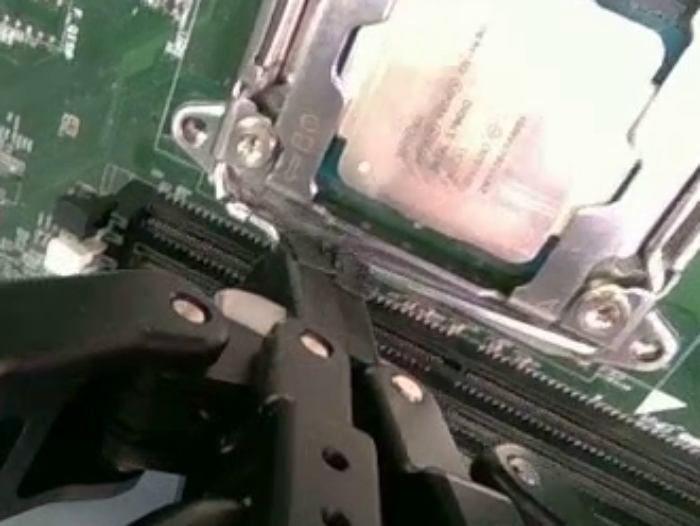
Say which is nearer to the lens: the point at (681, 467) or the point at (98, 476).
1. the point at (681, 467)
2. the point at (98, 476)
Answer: 2.
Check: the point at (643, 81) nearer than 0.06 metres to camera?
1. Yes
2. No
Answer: 2.
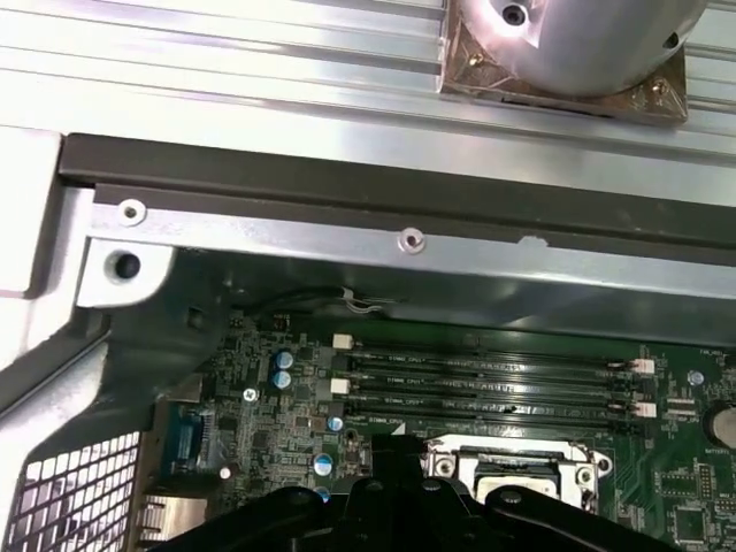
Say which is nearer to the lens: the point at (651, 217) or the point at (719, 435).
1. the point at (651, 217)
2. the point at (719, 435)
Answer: 1.
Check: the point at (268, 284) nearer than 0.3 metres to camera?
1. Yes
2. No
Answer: 1.
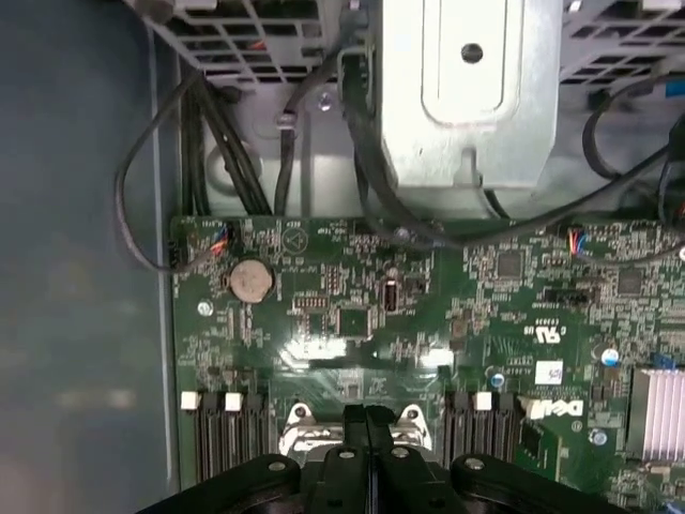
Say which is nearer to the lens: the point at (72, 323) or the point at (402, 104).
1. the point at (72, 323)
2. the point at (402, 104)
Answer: 2.
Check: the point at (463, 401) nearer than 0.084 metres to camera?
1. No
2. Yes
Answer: 1.
